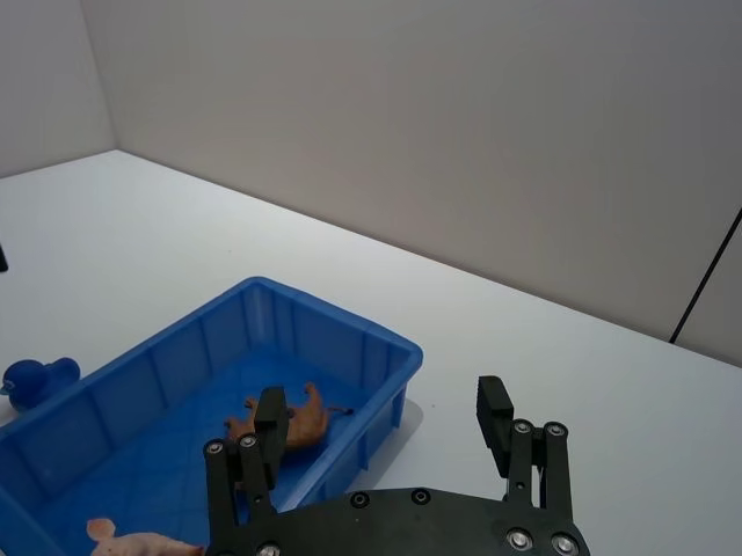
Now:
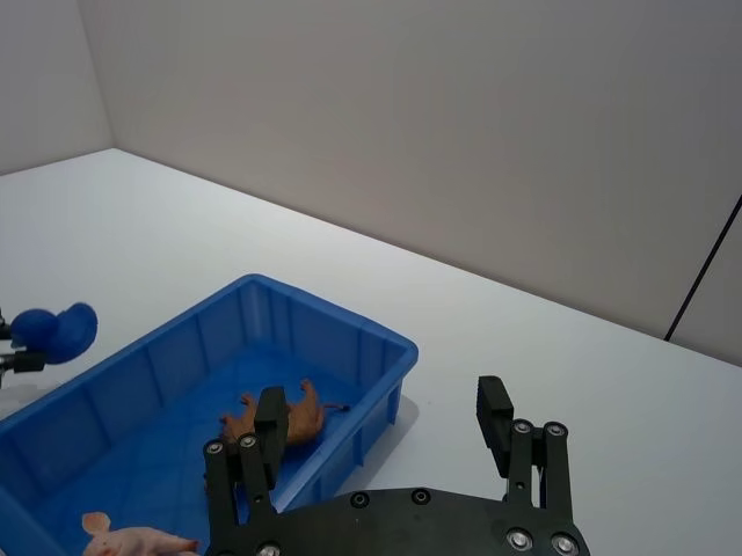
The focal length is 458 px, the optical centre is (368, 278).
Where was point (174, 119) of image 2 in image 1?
[177, 121]
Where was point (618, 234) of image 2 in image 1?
[623, 236]
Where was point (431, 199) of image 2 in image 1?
[435, 201]
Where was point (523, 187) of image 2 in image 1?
[527, 188]
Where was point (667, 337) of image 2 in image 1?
[671, 340]
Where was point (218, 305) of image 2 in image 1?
[222, 308]
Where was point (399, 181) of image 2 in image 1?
[402, 183]
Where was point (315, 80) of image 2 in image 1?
[319, 82]
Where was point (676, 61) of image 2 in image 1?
[682, 63]
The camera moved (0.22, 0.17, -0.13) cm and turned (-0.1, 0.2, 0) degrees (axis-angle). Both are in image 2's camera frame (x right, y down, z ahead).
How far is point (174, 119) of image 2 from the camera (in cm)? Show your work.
In image 1: (177, 121)
Lens distortion: small
Corrected for the turn = (177, 121) rotated by (0.1, -0.2, 0) degrees = (175, 120)
Shift in x = 175 − 174 = 1 px, too small to triangulate
Estimated depth ≈ 75.4 cm
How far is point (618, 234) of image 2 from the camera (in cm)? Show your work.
In image 1: (623, 236)
Lens distortion: small
Corrected for the turn = (623, 236) rotated by (0.1, -0.2, 0) degrees = (621, 235)
Shift in x = 621 − 618 = 3 px, too small to triangulate
Estimated depth ≈ 46.5 cm
